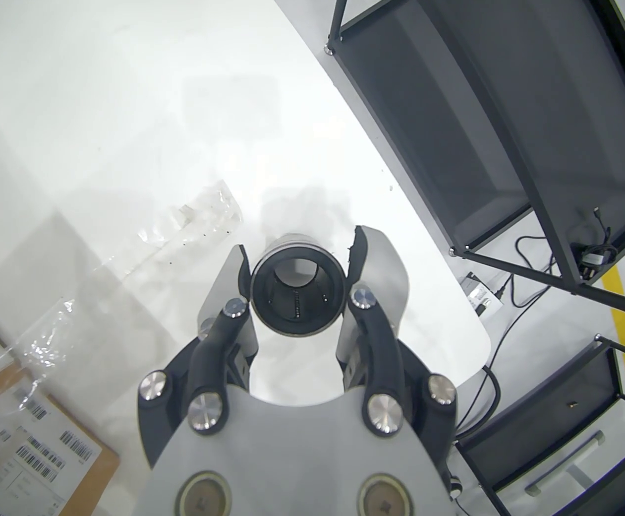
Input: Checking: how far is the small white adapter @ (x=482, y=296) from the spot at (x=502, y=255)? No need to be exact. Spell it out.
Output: Twenty centimetres.
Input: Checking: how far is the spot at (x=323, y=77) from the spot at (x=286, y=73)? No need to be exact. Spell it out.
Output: Three centimetres.
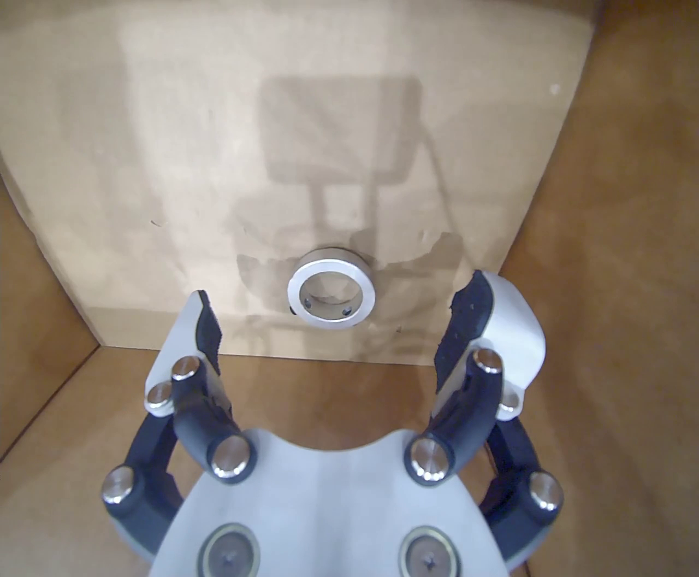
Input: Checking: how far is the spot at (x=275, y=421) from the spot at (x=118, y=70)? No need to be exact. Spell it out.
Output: Twenty centimetres.
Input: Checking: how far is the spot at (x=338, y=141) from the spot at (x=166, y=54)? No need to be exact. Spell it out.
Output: Eight centimetres.
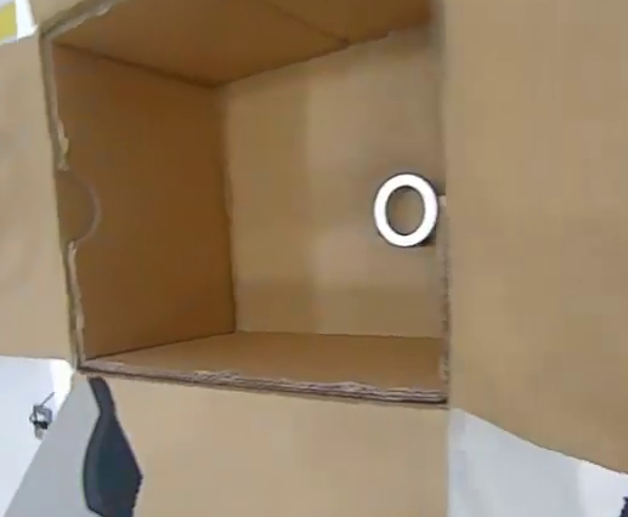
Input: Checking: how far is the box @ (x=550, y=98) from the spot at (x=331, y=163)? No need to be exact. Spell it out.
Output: Thirty-one centimetres.
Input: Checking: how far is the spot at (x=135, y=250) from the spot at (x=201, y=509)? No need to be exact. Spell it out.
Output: Twenty-three centimetres.
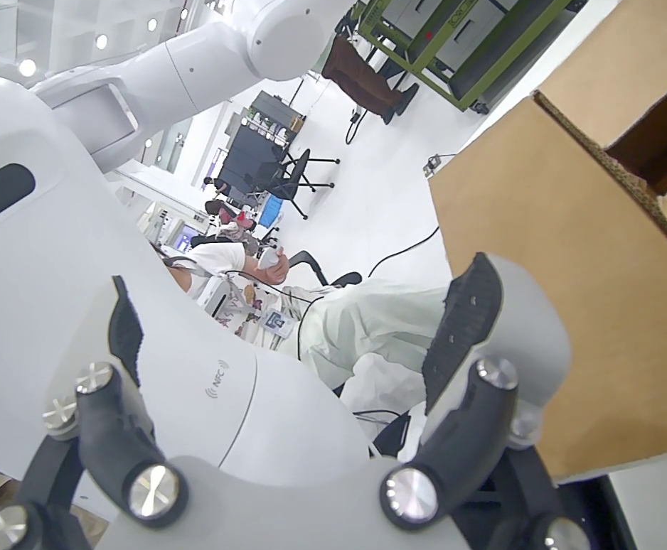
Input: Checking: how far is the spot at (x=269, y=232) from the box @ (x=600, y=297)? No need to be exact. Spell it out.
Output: Four hundred fifty-three centimetres.
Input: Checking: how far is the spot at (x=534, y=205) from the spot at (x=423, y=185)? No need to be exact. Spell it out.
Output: One hundred ninety-five centimetres.
